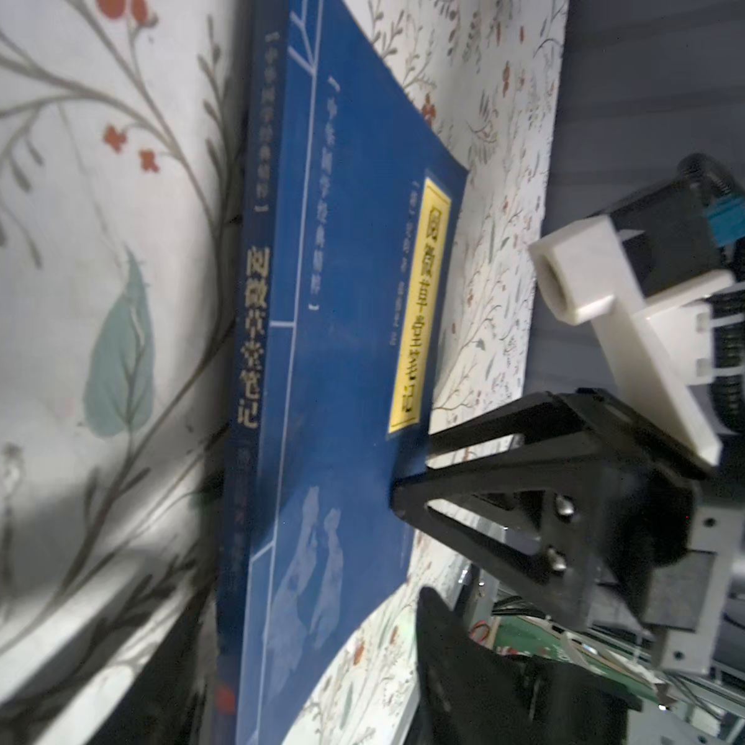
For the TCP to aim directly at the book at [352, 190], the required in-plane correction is 0.010 m right and 0.078 m up.
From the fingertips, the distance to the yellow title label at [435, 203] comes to 0.137 m.
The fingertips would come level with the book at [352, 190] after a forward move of 0.056 m.
